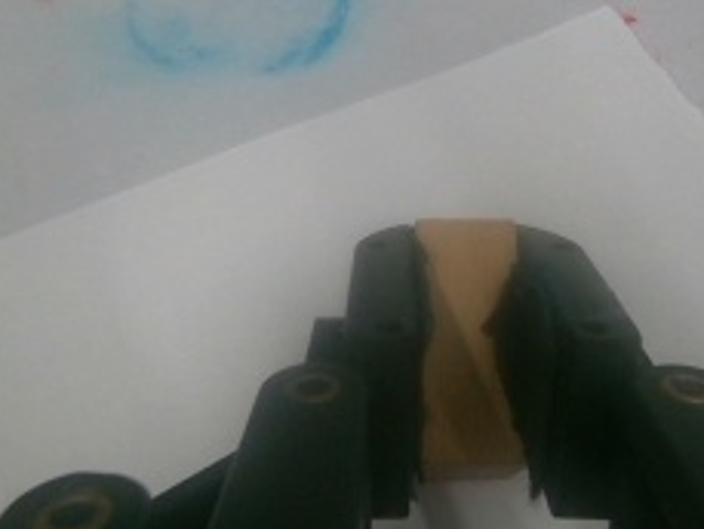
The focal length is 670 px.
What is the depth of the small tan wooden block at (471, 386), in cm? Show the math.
Physical size ≈ 3.6 cm
Endpoints: (471, 219), (471, 478)
Size in the image = 478 - 219 = 259 px
Depth = focal length * physical size / size in the image = 670 * 3.6 / 259 = 9.3 cm
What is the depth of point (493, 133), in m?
0.133
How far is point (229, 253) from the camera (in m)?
0.121
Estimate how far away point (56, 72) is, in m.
0.138
